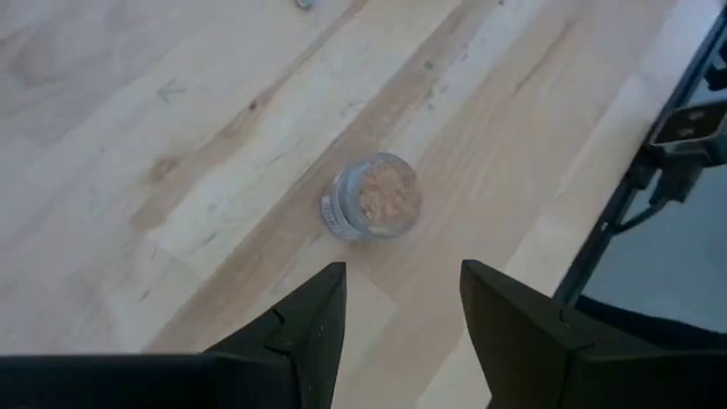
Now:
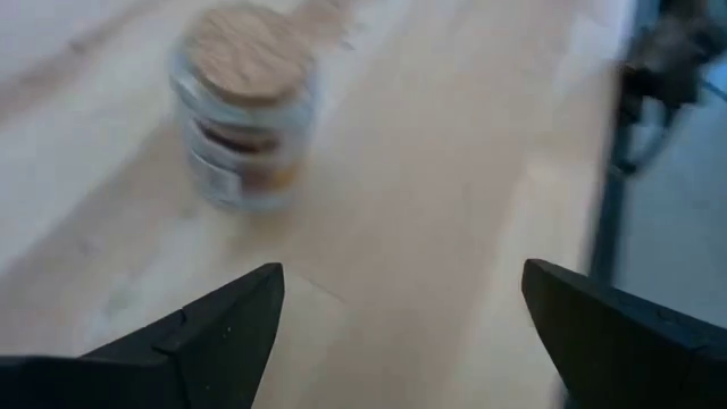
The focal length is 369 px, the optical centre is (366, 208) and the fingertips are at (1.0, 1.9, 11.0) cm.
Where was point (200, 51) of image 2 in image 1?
[365, 198]
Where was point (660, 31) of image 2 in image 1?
[684, 126]
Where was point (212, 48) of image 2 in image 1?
[373, 197]
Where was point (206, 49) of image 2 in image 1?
[369, 197]
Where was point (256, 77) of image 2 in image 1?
[392, 216]
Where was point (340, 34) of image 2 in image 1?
[428, 97]
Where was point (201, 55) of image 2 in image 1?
[366, 200]
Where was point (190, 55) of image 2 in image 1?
[359, 199]
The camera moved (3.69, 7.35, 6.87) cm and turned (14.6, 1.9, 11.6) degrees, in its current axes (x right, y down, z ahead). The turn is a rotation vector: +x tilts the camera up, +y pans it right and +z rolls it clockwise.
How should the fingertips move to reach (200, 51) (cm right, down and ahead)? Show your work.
Same point in image 1: (365, 198)
Lens distortion: small
Corrected for the turn = (365, 198) rotated by (-14.6, -1.9, -11.6) degrees = (360, 295)
Disparity in y = 295 - 51 = 244 px
Pixels from centre = 295 - 208 = 87 px
Depth = (focal length * move down - pixels from centre * move ahead) / disparity = (369 * 7.35 - 87 * 6.87) / 244 = (2712.15 - 597.69) / 244 = 2114.46 / 244 = 8.7 cm
Right of the camera = (x - centre x) * depth / focal length = (200 - 366) * 8.7 / 369 = -3.9 cm
Down from the camera = (y - centre y) * depth / focal length = (51 - 208) * 8.7 / 369 = -3.7 cm
Offset = (right, down, depth) - fingertips = (-3.9, -3.7, 8.7) - (1.0, 1.9, 11.0) = (-4.9, -5.6, -2.3) cm
Between the fingers? no
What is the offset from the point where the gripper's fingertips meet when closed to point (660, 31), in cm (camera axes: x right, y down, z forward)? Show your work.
Same point in image 1: (684, 126)
Lens distortion: small
Corrected for the turn = (684, 126) rotated by (-14.6, -1.9, -11.6) degrees = (638, 165)
Disparity in y = 165 - 31 = 134 px
Pixels from centre = 165 - 208 = -43 px
Depth = (focal length * move down - pixels from centre * move ahead) / disparity = (369 * 7.35 - (-43) * 6.87) / 134 = (2712.15 - (-295.41)) / 134 = 3007.56 / 134 = 22.4 cm
Right of the camera ~ 18.1 cm
Down from the camera ~ -10.9 cm
Offset = (right, down, depth) - fingertips = (18.1, -10.9, 22.4) - (1.0, 1.9, 11.0) = (17.1, -12.8, 11.4) cm
Between the fingers? no
